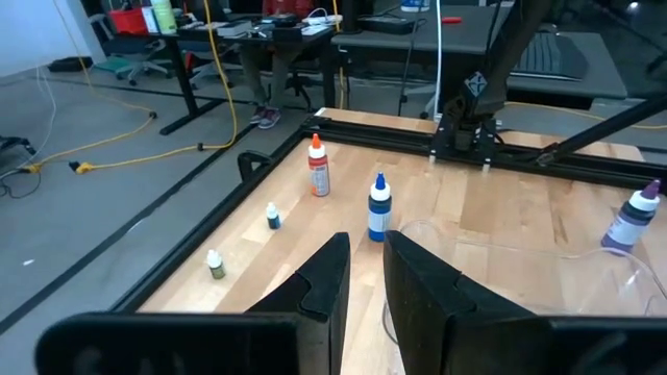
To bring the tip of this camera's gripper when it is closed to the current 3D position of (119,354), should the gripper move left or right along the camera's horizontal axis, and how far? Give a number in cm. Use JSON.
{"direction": "left", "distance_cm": 3.3}

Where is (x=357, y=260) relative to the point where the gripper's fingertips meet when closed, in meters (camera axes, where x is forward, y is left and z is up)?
(0.412, -0.023, -0.089)

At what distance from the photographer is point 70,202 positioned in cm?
206.1

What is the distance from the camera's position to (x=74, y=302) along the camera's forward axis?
1466 mm

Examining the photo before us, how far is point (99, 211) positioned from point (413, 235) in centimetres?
208.6

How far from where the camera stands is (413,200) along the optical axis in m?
0.65

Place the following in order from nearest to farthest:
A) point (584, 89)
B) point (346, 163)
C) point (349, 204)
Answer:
point (349, 204) → point (346, 163) → point (584, 89)

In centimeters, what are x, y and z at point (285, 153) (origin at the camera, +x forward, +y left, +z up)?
(78.0, 11.9, 8.6)

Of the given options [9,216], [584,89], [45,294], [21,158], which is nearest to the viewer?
[584,89]

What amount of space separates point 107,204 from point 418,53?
1989 millimetres

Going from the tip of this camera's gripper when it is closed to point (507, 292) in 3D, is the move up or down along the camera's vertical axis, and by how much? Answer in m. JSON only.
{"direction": "down", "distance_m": 0.122}

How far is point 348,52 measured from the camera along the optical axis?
1154 millimetres

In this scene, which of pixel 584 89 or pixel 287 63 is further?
pixel 287 63

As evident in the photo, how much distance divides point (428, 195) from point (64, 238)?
6.643 feet

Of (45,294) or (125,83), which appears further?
(125,83)

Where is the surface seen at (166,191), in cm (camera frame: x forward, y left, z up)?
(212.7, 107.9, -0.2)

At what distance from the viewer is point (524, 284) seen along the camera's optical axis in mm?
477

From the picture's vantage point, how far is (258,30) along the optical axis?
220.5 centimetres

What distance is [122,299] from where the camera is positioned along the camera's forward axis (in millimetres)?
452

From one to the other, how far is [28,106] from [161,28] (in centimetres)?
214.6

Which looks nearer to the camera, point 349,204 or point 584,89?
point 349,204

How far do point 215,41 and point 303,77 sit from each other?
3.454 ft

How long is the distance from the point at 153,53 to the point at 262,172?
4.05 m

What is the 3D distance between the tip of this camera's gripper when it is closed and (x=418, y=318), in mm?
39

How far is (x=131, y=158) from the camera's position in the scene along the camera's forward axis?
2473mm

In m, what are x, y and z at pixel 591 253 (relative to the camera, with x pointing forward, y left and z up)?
(0.524, -0.399, -0.098)

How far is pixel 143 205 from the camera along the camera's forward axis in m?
2.02
